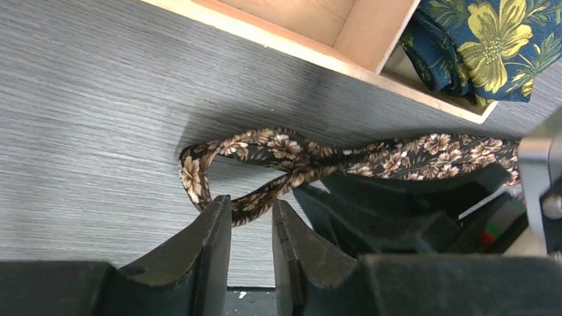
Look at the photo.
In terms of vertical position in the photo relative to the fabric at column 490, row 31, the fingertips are further down.
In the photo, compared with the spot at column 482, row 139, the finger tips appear lower.
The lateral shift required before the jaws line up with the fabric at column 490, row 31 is 12.2 centimetres to the right.
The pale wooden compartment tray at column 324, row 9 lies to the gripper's right.
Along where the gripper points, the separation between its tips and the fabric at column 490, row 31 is 8.2 centimetres.
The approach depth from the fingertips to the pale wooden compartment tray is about 12.2 centimetres.
